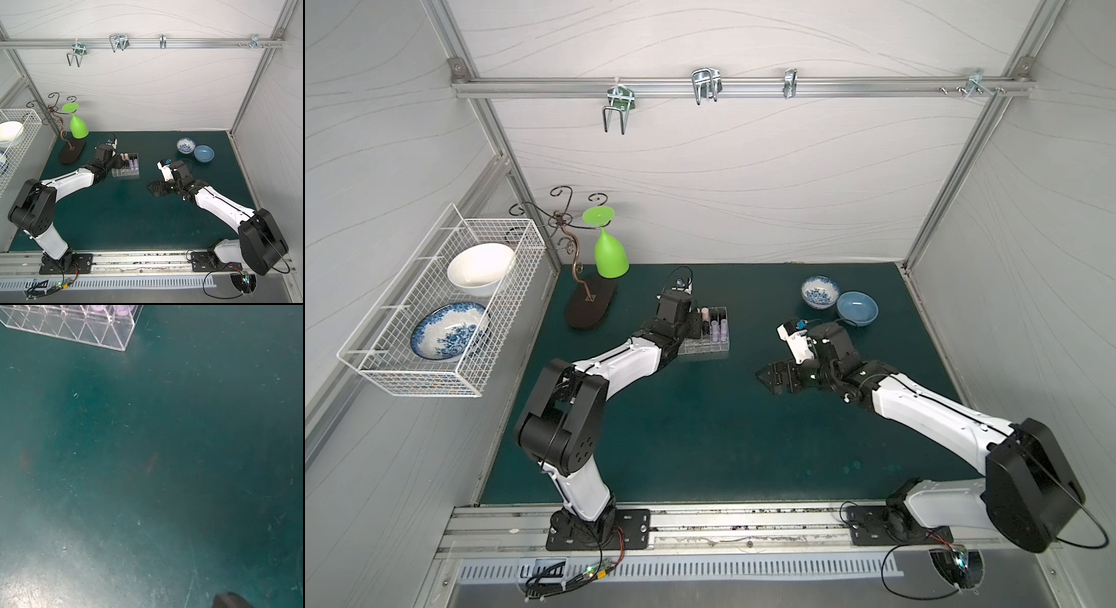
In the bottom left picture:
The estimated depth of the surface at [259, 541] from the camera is 8.4 in.
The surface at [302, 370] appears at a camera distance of 9.2 in.
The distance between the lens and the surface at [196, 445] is 9.1 in.
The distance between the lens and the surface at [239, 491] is 8.7 in.
